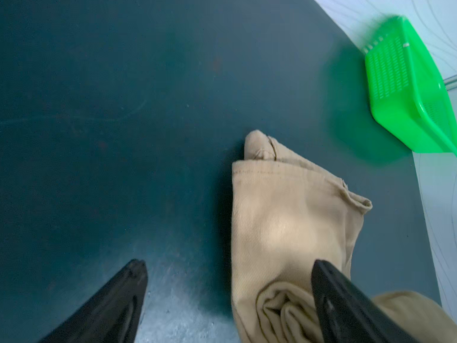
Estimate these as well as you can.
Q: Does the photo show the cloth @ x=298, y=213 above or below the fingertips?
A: above
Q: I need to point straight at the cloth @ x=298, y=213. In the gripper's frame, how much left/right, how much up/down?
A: right by 6.5 cm / down by 4.0 cm
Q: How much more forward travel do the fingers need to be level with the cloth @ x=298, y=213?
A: 8.7 cm
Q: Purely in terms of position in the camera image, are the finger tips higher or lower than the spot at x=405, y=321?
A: higher
